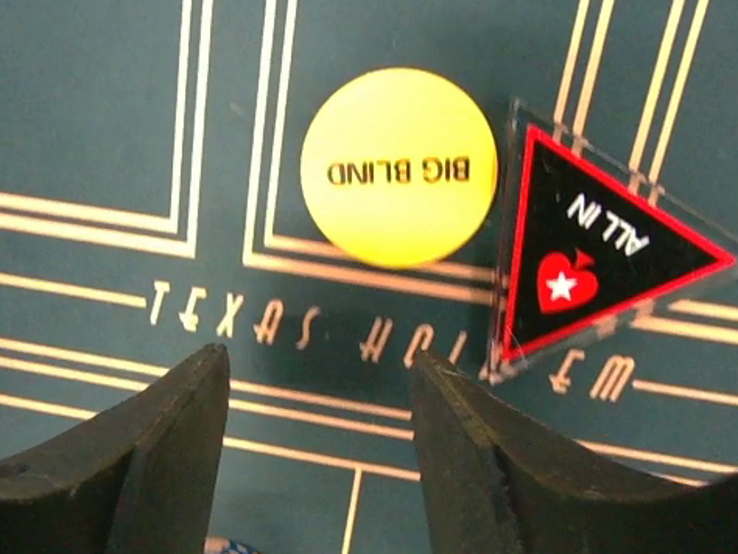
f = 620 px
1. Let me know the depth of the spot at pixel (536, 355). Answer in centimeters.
15.9 cm
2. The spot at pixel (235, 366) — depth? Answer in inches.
6.8 in
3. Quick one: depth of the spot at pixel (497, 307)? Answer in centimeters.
15.9 cm
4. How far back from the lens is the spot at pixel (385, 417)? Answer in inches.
6.8 in
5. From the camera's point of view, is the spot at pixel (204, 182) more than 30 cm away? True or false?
false
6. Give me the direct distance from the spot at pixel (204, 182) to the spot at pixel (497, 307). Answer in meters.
0.082 m
